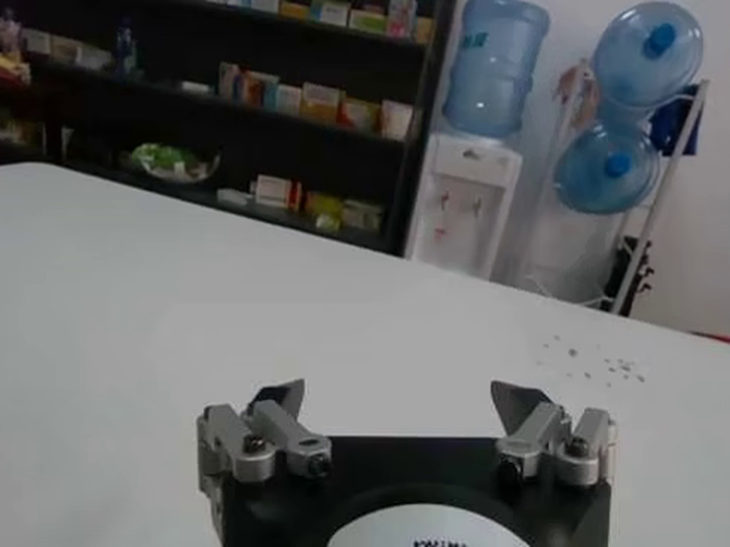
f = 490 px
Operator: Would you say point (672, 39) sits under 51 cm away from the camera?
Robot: no
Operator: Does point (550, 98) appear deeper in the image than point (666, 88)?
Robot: yes
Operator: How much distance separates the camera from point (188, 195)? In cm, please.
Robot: 189.8 cm
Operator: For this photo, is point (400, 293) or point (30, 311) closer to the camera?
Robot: point (30, 311)
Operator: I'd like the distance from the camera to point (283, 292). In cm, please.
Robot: 54.4 cm
